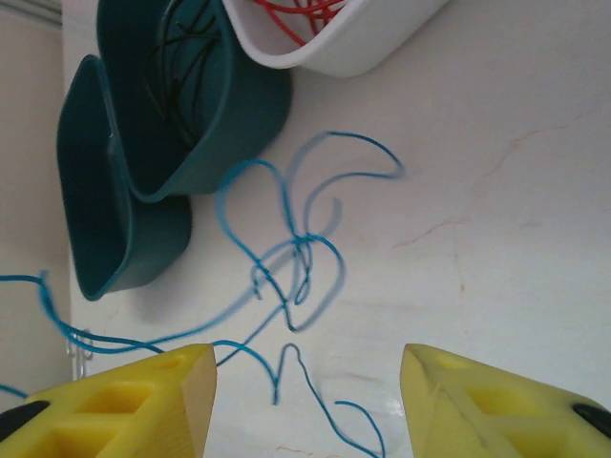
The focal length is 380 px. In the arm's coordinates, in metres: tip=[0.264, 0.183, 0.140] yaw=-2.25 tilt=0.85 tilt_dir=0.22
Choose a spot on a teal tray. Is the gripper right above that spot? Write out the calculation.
Teal tray: pixel (138, 234)
Where the gripper would land: (476, 298)
Error right in the picture ≈ -0.255 m
Error up in the picture ≈ 0.032 m
Picture right, in the arm's axes = (cos(yaw), sin(yaw)) = (cos(-2.25), sin(-2.25)) = (-0.628, -0.778)
Picture up, in the arm's axes = (-sin(yaw), cos(yaw)) = (0.778, -0.628)
Move = error right × picture right + error up × picture up = -0.255 × (-0.628, -0.778) + 0.032 × (0.778, -0.628) = (0.185, 0.178) m
Target = tip + move = (0.264, 0.183) + (0.185, 0.178) = (0.449, 0.361) m
Length of the move = √(0.185² + 0.178²) = 0.257 m
Lined up (within 0.02 m)? 0.257 ≥ 0.02, so no
